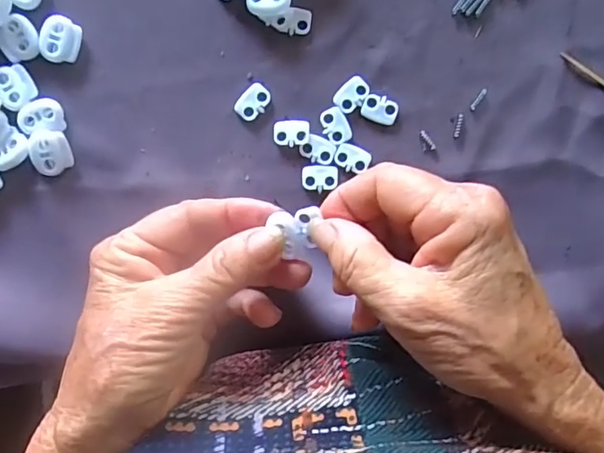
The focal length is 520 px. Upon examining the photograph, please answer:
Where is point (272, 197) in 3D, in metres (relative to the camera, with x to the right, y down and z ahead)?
(-0.015, -0.015, 0.273)

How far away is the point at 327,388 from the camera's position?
23.9 centimetres

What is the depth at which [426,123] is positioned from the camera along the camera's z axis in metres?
0.271

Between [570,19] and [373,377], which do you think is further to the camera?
[570,19]

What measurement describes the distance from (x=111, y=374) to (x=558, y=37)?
26.7 cm

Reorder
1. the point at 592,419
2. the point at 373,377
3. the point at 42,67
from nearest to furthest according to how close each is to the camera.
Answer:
the point at 592,419
the point at 373,377
the point at 42,67

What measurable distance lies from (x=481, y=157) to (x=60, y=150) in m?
0.216

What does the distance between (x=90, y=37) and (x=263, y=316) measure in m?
0.166

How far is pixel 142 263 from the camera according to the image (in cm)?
22.8

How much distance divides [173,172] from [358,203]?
0.354ft

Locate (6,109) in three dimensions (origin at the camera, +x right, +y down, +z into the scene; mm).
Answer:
(-147, -58, 258)

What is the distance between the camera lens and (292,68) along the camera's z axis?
266 mm

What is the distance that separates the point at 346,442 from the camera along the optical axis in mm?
213

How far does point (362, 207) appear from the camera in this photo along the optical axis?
21.3 centimetres

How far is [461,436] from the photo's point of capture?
21.3 centimetres

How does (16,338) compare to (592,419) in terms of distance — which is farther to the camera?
(16,338)

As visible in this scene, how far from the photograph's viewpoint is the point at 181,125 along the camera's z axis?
269mm

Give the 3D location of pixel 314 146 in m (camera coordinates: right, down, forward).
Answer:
(0.006, -0.042, 0.270)

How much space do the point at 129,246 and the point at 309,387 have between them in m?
0.104

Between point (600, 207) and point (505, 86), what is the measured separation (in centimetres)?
8.3

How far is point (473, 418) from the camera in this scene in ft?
0.706

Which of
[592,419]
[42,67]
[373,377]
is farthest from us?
[42,67]

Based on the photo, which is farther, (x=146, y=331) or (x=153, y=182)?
(x=153, y=182)
